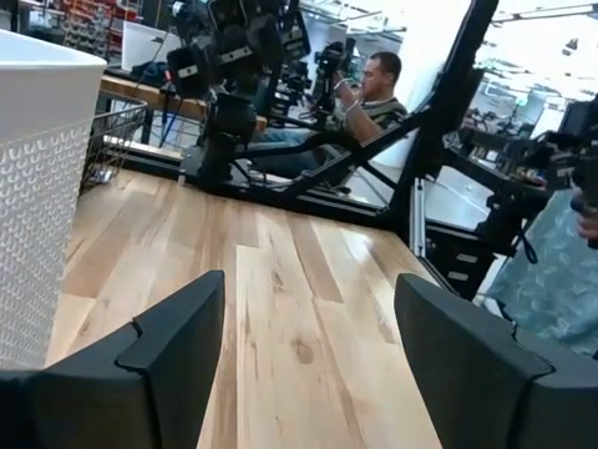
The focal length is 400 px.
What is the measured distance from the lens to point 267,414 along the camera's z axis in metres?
0.290

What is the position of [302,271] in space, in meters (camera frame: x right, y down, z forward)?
(0.003, 0.059, 0.508)

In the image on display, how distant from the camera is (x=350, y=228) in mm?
707

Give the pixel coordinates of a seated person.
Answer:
[370, 86]

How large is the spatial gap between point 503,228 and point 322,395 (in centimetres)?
73.7

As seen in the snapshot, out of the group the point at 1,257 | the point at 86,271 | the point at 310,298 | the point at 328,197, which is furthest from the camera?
the point at 328,197

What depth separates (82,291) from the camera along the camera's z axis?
1.127ft

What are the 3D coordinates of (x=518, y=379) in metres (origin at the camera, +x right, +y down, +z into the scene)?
(0.034, 0.024, 0.063)

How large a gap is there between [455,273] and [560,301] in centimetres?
263.9

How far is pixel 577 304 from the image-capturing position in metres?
2.812

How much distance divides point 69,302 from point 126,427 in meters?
0.327

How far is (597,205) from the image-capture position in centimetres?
51.6

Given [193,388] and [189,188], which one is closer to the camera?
[193,388]

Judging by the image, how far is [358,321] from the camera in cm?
44.2

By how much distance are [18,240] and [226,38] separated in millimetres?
449

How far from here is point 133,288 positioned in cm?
37.1

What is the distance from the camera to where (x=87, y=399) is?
0.040 meters

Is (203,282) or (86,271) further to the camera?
(86,271)
